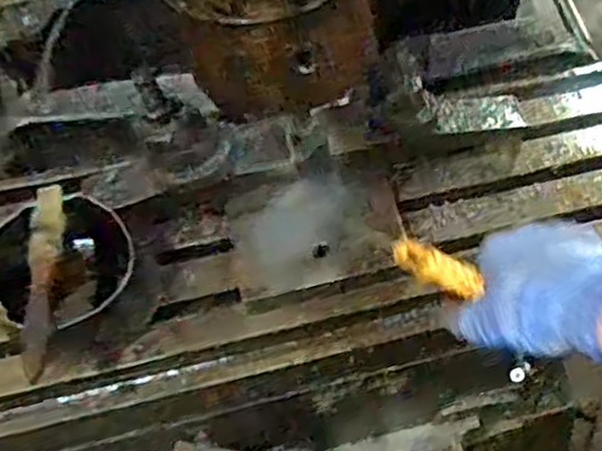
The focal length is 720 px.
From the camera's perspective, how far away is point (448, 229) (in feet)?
1.864

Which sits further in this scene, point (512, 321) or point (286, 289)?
point (286, 289)

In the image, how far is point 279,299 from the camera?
543 mm

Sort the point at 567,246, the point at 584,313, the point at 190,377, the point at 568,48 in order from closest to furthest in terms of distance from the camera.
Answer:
1. the point at 584,313
2. the point at 567,246
3. the point at 190,377
4. the point at 568,48

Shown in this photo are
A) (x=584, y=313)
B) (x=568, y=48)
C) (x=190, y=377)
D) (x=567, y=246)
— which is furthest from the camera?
(x=568, y=48)

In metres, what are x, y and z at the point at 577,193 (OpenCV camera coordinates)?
(0.229, -0.028, 0.572)

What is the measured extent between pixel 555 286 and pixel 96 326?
33.6 centimetres

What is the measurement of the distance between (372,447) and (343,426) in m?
0.034

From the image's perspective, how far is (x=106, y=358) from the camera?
567 mm

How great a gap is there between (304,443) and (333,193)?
8.92 inches

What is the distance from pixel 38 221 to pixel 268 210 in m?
0.155

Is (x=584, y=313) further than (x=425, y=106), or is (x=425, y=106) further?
(x=425, y=106)

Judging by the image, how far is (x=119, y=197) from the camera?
616 millimetres

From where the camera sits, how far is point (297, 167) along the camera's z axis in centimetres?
59.1

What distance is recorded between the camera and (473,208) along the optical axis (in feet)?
1.898

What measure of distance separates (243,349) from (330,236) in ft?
0.348

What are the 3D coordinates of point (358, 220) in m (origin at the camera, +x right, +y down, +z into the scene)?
(0.046, -0.004, 0.568)

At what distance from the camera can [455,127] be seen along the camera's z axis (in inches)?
22.74

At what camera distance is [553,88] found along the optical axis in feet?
2.123

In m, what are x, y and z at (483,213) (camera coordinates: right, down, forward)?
(0.148, -0.011, 0.575)

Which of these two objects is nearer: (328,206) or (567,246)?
(567,246)

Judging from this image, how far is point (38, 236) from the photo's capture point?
0.554 meters

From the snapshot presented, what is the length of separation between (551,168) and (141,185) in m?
0.336
